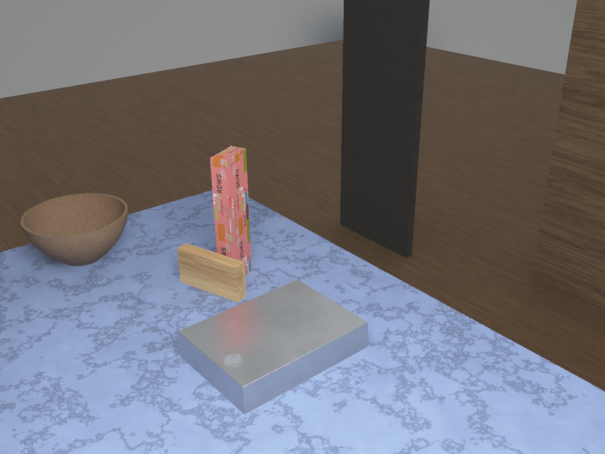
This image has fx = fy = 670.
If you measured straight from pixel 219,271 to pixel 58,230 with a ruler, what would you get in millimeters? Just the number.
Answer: 311
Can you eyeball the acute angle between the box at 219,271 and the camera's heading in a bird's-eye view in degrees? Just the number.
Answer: 57
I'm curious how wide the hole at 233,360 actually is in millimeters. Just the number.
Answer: 24
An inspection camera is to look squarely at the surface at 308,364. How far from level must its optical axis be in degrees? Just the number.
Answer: 0
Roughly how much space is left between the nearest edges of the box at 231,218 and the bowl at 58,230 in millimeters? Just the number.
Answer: 158
